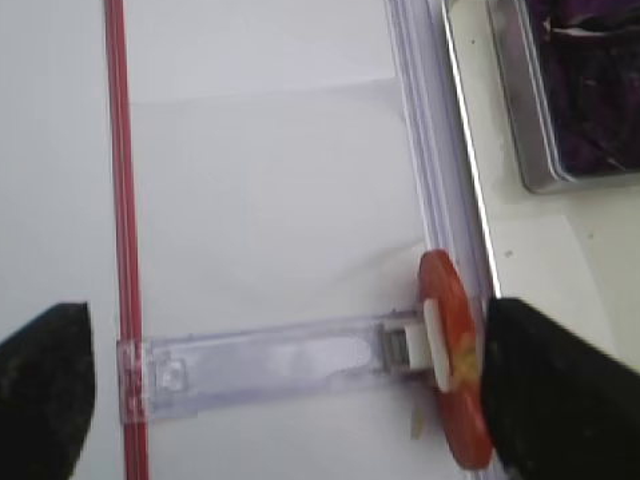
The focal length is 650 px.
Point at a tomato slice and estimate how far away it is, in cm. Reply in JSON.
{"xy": [460, 407], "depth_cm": 28.3}
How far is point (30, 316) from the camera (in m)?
0.332
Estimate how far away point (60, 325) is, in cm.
10.6
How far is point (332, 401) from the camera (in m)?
0.331
